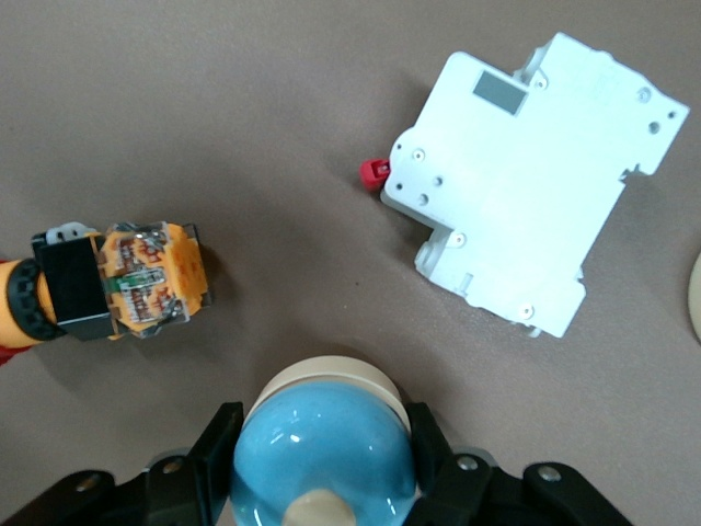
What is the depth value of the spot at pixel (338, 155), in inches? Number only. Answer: 6.0
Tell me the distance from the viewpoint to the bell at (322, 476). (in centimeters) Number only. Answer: 11.5
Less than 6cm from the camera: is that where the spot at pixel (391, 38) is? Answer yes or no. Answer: No.
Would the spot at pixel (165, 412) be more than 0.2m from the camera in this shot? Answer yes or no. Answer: No.
